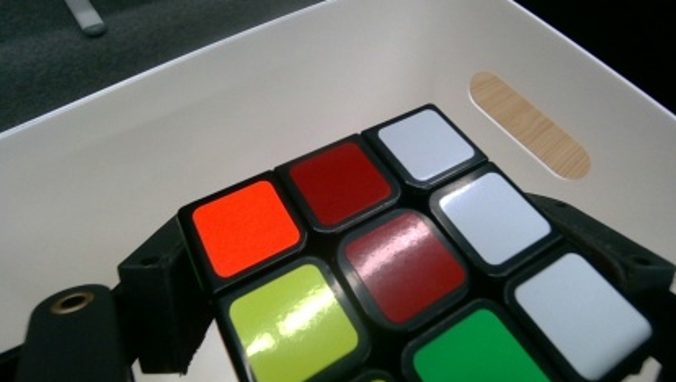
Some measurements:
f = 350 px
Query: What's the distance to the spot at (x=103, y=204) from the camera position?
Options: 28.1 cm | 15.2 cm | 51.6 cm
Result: 15.2 cm
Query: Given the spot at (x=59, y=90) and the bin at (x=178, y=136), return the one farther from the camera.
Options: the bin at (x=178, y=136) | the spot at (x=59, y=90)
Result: the spot at (x=59, y=90)
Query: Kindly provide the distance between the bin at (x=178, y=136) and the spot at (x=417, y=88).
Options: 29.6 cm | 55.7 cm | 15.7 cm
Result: 15.7 cm
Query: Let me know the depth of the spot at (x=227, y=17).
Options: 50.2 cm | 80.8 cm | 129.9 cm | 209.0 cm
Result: 129.9 cm
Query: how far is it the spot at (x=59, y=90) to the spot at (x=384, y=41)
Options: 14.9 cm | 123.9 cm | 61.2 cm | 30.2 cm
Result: 123.9 cm
